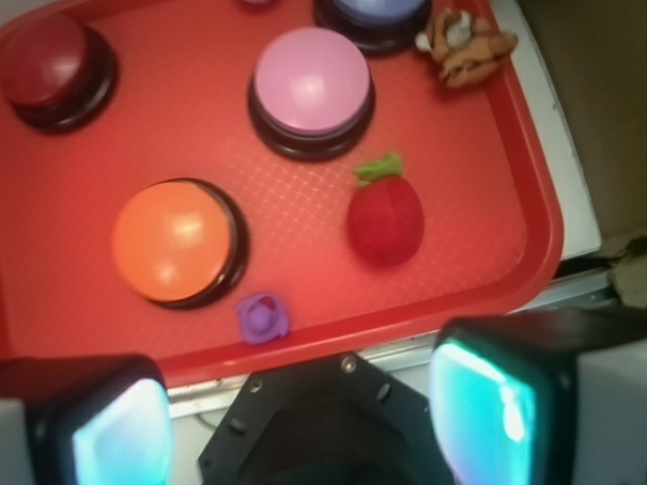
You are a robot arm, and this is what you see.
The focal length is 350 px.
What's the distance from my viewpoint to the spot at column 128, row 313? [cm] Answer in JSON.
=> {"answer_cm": 23.3}
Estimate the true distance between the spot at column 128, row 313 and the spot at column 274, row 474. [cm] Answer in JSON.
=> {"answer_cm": 14.8}
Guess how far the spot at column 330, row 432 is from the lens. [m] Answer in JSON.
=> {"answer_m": 0.178}
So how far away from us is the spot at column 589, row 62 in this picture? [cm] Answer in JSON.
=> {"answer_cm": 23.5}
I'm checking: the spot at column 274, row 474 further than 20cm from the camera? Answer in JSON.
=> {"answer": false}
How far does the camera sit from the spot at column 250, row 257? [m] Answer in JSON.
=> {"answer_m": 0.240}
